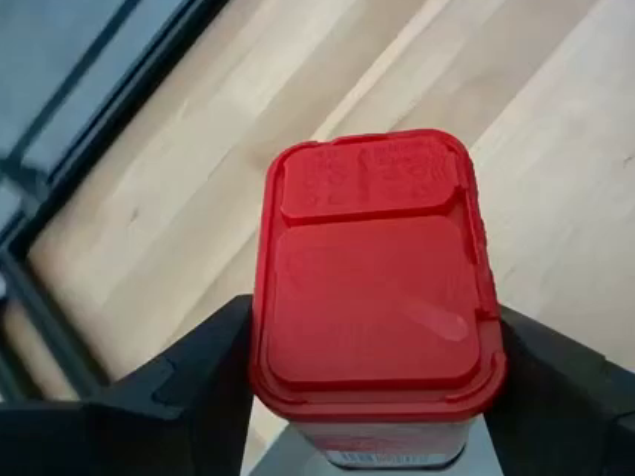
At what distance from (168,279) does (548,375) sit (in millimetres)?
323

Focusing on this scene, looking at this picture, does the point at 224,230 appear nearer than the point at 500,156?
No

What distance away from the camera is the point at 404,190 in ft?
0.346

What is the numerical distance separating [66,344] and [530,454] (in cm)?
36.0

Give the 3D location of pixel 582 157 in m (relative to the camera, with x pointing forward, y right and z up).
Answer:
(0.286, 0.157, 0.048)

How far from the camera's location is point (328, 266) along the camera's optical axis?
0.100 metres

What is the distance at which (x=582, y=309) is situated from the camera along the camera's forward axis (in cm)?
26.9

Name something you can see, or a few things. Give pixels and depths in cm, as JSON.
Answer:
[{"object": "red lid", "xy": [376, 270], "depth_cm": 9.7}]

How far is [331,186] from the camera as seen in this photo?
0.110m

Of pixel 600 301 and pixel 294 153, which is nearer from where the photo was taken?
pixel 294 153

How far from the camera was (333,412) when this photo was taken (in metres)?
0.087

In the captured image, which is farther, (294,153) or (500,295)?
(500,295)

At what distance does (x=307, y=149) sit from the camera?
0.118 m

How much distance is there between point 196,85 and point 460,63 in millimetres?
207

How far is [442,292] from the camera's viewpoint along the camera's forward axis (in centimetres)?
9.2

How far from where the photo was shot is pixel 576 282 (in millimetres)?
273

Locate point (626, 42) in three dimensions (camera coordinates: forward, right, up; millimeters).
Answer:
(293, 187, 119)

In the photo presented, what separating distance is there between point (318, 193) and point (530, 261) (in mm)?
215
